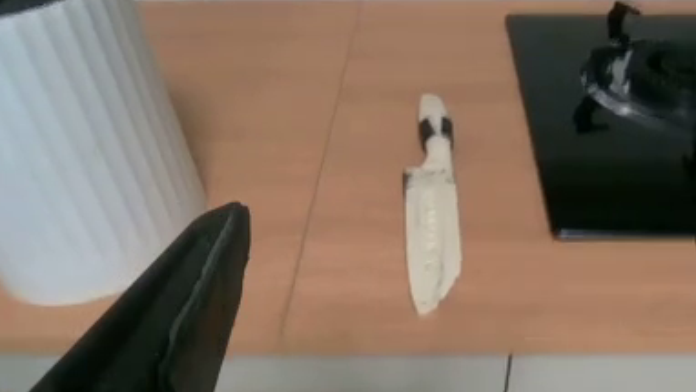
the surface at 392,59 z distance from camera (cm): 70.1
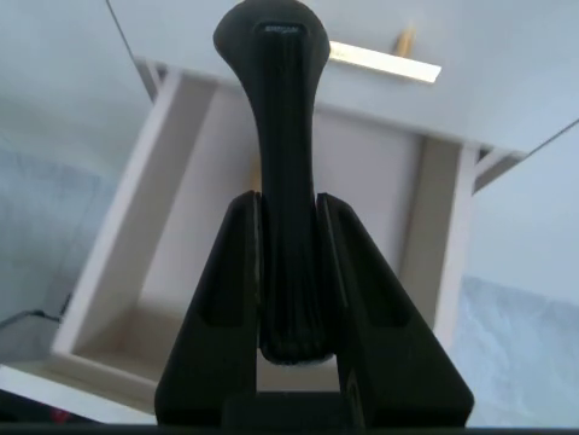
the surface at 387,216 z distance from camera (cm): 56.1
